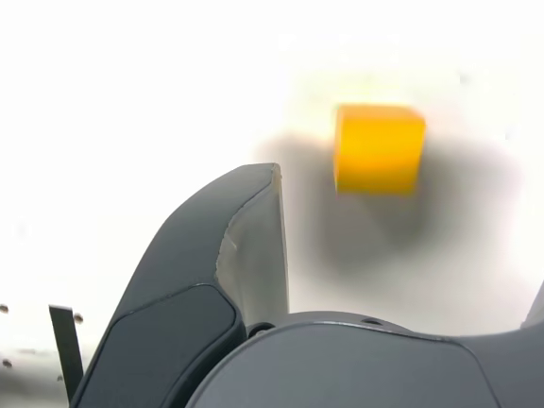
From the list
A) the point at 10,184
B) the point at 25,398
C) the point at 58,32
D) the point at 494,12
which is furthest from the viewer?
the point at 25,398

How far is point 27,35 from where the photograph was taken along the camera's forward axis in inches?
8.42

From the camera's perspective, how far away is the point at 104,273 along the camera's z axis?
0.283m

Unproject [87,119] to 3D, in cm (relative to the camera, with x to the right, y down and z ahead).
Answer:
(-11.6, -5.3, 23.2)

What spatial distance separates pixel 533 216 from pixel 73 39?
0.301 meters

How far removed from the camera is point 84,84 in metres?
0.223

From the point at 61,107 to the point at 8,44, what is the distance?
1.71 inches

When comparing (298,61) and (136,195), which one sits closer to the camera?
(298,61)

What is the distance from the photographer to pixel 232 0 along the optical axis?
0.196 metres

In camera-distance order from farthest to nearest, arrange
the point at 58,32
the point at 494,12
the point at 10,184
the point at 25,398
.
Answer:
the point at 25,398
the point at 10,184
the point at 58,32
the point at 494,12

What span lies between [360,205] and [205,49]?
0.438 feet

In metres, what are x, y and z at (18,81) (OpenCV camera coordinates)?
(-0.156, -0.075, 0.226)

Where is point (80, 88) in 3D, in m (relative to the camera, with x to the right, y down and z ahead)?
(-0.117, -0.071, 0.224)

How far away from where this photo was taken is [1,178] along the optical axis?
0.256 meters

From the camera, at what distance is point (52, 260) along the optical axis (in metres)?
0.282

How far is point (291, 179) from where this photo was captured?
23.6cm

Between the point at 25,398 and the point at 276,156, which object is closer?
the point at 276,156

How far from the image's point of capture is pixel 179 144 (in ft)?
0.766

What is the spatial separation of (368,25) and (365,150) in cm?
7.0

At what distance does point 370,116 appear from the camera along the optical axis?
0.610ft

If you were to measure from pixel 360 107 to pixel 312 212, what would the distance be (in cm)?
7.4

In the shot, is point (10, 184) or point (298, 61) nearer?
point (298, 61)

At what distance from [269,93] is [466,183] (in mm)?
133
